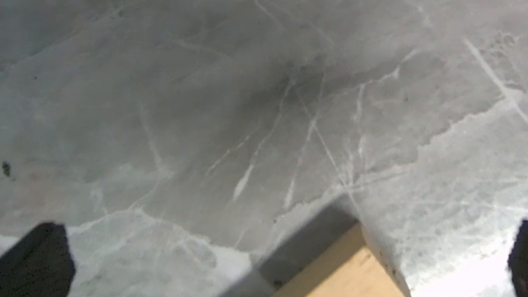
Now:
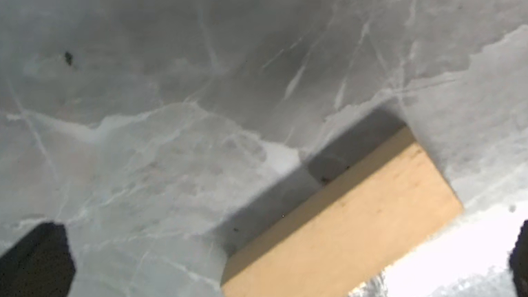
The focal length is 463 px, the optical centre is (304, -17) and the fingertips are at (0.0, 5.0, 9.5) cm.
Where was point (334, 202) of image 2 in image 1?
out of view
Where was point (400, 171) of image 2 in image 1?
[350, 279]
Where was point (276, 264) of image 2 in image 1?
out of view
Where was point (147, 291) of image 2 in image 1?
out of view
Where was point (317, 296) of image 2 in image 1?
out of view
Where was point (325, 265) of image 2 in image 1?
out of view
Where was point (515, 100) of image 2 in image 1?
[465, 191]
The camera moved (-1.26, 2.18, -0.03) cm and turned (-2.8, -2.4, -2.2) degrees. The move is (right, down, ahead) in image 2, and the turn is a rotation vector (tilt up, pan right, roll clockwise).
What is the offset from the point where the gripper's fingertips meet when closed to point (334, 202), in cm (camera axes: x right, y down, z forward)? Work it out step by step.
Same point in image 1: out of view, so can't triangulate
Depth by eye ≈ 14.2 cm
Right of the camera ≈ 0.9 cm
Down from the camera ≈ 6.3 cm
Offset = (right, down, depth) − fingertips = (0.9, 6.3, 14.2) − (0.0, 5.0, 9.5) = (0.9, 1.3, 4.7) cm
Between the fingers? no
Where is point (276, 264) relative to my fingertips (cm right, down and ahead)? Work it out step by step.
Same point in image 1: out of view, so can't triangulate
Depth by eye ≈ 14.3 cm
Right of the camera ≈ -0.9 cm
Down from the camera ≈ 8.1 cm
Offset = (right, down, depth) − fingertips = (-0.9, 8.1, 14.3) − (0.0, 5.0, 9.5) = (-0.9, 3.1, 4.8) cm
Between the fingers? no
